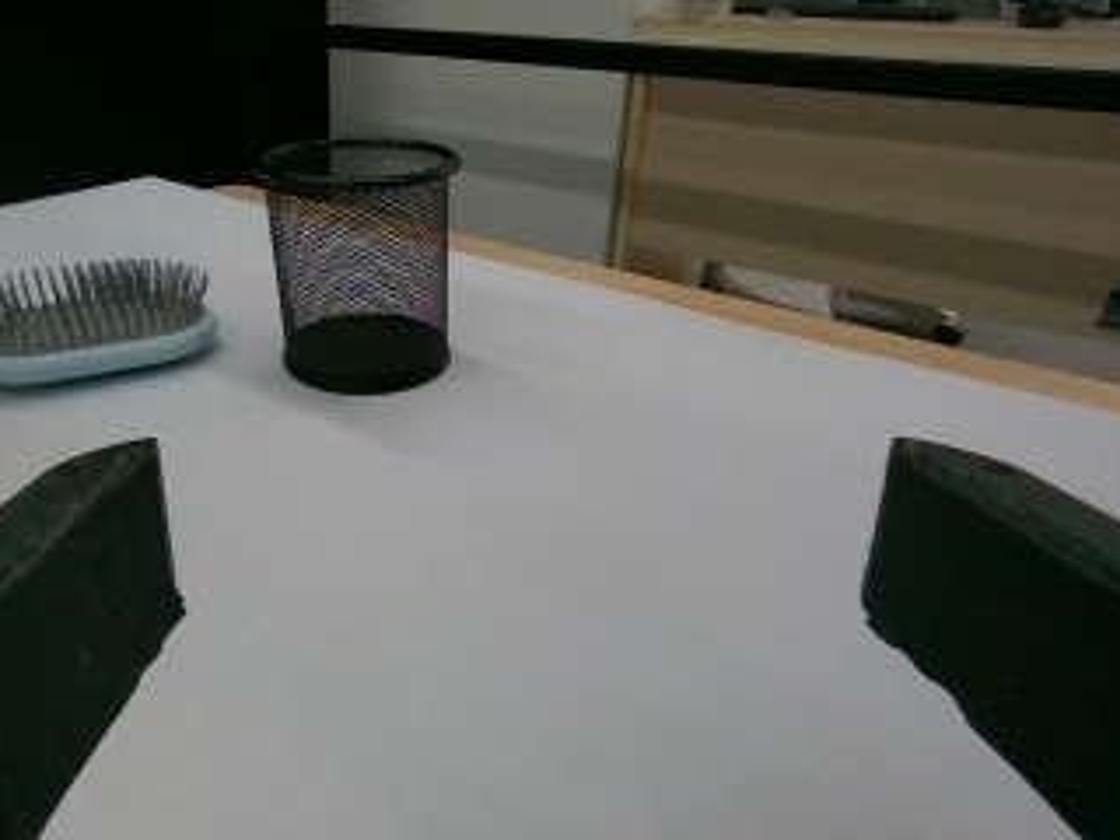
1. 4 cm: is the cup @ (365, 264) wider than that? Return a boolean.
True
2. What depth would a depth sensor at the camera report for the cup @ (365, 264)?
32 cm.
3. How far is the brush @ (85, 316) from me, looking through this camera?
37 cm.
